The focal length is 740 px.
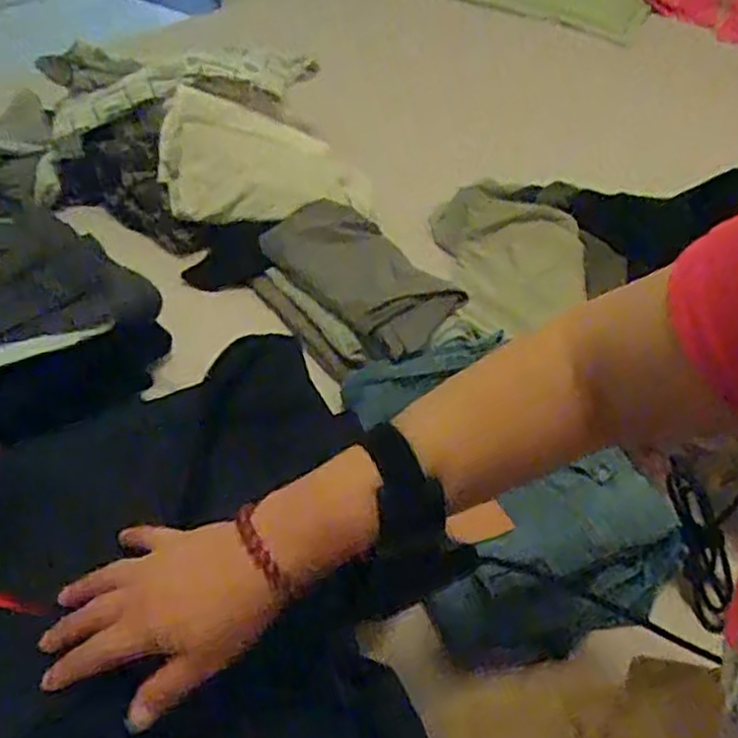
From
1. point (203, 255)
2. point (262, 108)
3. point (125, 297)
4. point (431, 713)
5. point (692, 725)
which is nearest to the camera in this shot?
point (692, 725)

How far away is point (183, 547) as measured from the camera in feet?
1.377

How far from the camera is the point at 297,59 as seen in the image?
1.106 m

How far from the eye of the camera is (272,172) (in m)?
0.983

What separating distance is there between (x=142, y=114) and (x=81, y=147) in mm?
91

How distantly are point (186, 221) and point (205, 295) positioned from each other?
0.323 feet

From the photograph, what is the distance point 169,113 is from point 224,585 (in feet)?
2.431

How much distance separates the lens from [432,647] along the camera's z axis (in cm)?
54.4

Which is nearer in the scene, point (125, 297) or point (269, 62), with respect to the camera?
point (125, 297)

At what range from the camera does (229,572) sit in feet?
1.298

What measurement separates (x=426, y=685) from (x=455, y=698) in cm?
2.4

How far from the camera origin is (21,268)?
657 millimetres

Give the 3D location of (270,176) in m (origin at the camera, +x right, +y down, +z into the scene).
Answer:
(-0.131, -0.255, 0.976)

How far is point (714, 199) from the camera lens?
0.949m

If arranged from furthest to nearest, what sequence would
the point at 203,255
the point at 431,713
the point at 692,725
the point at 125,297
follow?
the point at 203,255 → the point at 125,297 → the point at 431,713 → the point at 692,725

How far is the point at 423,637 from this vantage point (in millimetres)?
544

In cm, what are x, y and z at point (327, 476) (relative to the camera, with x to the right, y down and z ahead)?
(-2.3, 5.9, 40.6)

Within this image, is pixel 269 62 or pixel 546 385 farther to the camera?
pixel 269 62

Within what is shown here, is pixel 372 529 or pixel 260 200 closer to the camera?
pixel 372 529

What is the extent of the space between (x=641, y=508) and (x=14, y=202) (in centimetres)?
82.2

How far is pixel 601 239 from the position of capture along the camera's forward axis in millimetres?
965

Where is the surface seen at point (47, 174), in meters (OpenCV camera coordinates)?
(-0.411, -0.248, 0.940)

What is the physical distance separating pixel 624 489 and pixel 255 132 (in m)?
0.673
